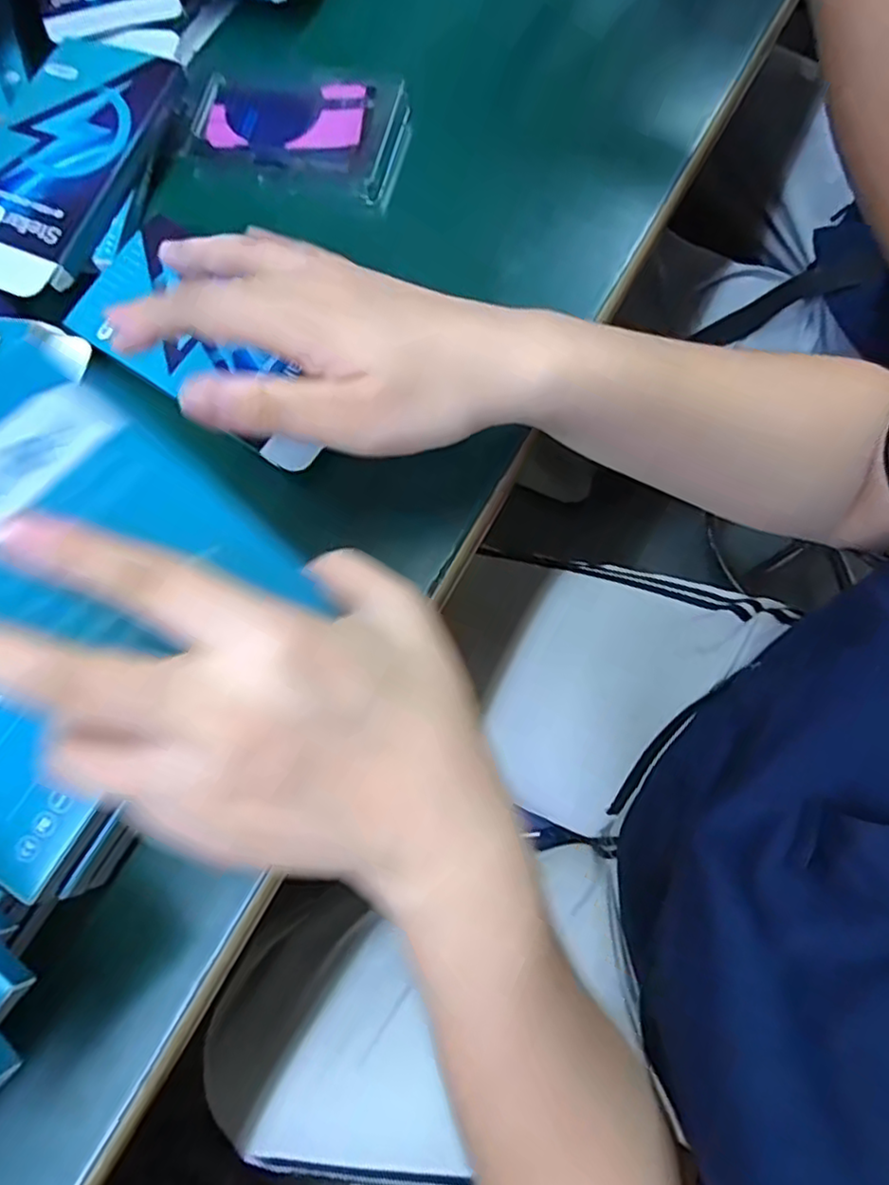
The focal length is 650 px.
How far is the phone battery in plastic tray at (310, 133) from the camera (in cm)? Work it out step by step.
Edge pixels: (197, 104), (406, 150)
Real size ~ 12.1 cm
Size in pixels = sqrt((406 - 197)**2 + (150 - 104)**2) = 214 px
Distance = focal length * real size / size in pixels = 650 * 12.1 / 214 = 36.8 cm
